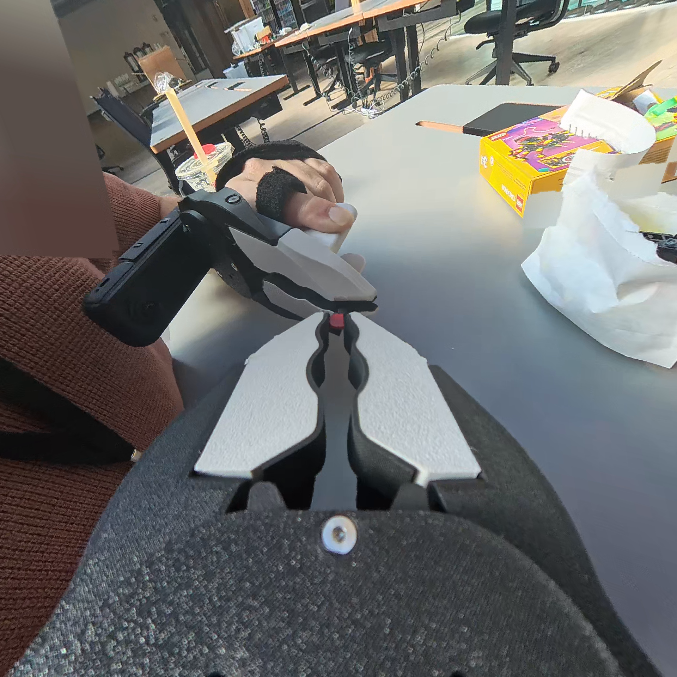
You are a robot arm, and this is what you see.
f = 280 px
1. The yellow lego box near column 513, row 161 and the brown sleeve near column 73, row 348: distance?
44.1 cm.
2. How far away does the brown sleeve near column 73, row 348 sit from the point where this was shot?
19.4 cm.
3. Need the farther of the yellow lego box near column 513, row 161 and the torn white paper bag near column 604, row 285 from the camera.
The yellow lego box.
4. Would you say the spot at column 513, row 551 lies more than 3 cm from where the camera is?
Yes.
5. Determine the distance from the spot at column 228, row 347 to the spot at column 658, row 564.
37.3 cm.
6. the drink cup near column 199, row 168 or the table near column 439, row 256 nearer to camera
The table.
